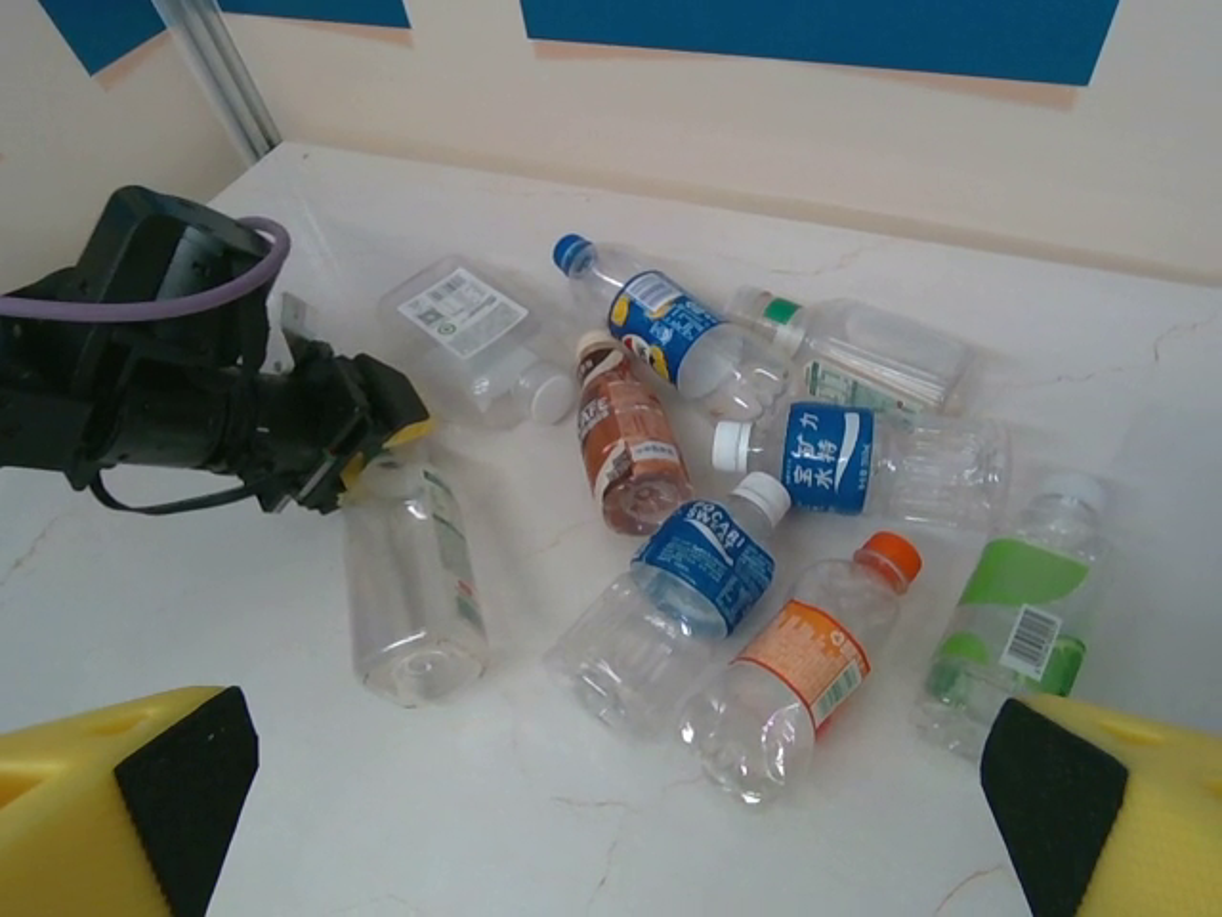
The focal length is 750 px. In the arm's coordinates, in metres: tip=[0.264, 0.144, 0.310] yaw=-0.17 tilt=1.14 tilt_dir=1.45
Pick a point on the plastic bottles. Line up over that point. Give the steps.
Plastic bottles: pixel (697, 562)
Going straight down, the gripper lands: below the picture
Error right in the picture ~ 0.013 m
Error up in the picture ~ 0.162 m
Picture right, in the arm's axes = (cos(yaw), sin(yaw)) = (cos(-0.17), sin(-0.17)) = (0.986, -0.169)
Picture up, in the arm's axes = (-sin(yaw), cos(yaw)) = (0.169, 0.986)
Move = error right * picture right + error up * picture up = 0.013 * (0.986, -0.169) + 0.162 * (0.169, 0.986) = (0.040, 0.158) m
New position = tip + move = (0.264, 0.144) + (0.040, 0.158) = (0.304, 0.302) m
Distance to move = sqrt(0.040**2 + 0.158**2) = 0.163 m
Already lined up (within 0.02 m)? 0.163 >= 0.02, so no
